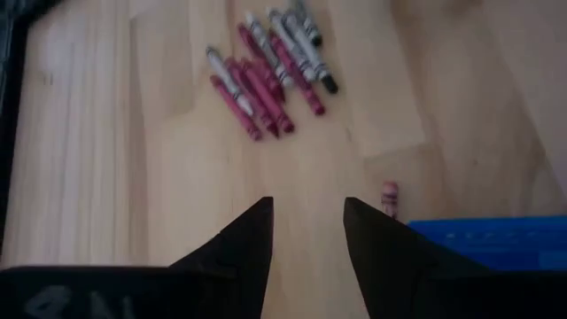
Query: Express, in the camera's frame, the shift needed to bring the pink crayon near [244, 120] to the location of the pinkish-red crayon near [278, 114]: left/right, up/down, forward/back. [centimeters]
Result: Right 2.8 centimeters, then up 0.2 centimeters, then back 1.4 centimeters.
Query: Imagine sliding the silvery-grey crayon near [213, 56] to where the pinkish-red crayon near [278, 114] is: how far left/right, up/down and forward/back does it go, by the camera's axes? [centimeters]
Result: Right 6.0 centimeters, then down 6.0 centimeters, then back 4.2 centimeters.
Query: With the pink crayon near [244, 120] as the fixed target, is the grey crayon near [257, 29] moved down or up in the image?
Result: Down.
Query: As seen in the frame, on which horizontal side of the grey crayon near [257, 29] are the fingertips?
Result: Right.
